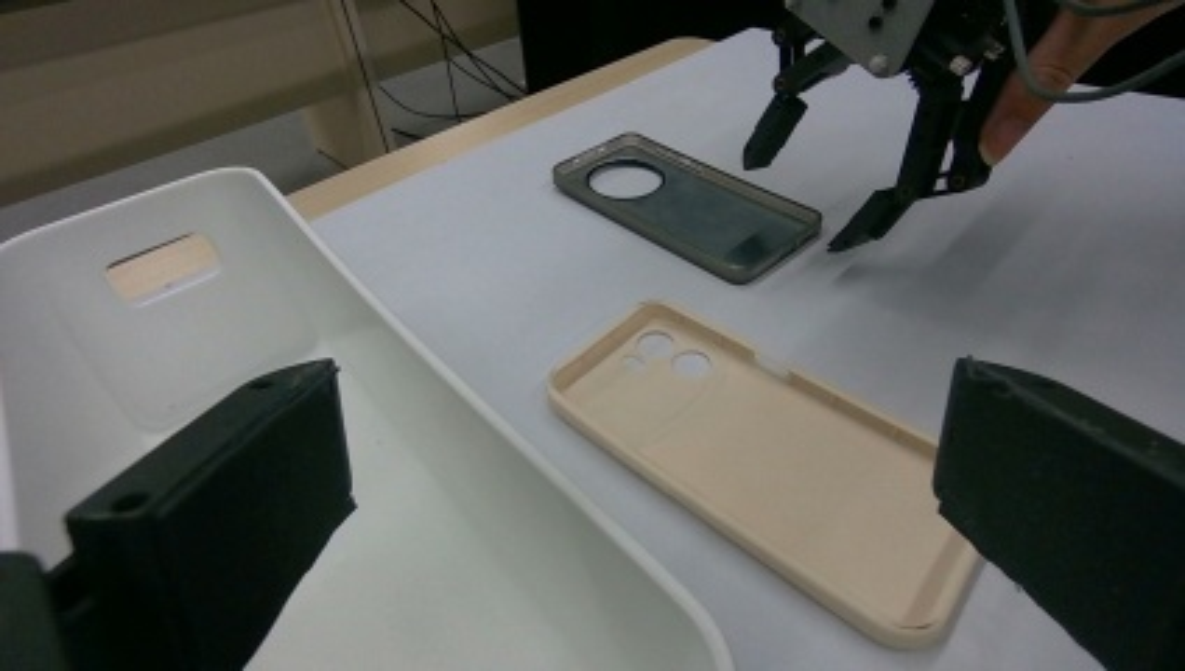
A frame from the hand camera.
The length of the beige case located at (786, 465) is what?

17 cm

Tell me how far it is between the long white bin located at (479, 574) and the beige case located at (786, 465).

12 cm

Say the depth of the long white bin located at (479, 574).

21 cm

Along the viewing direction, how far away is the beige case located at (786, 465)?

24 cm

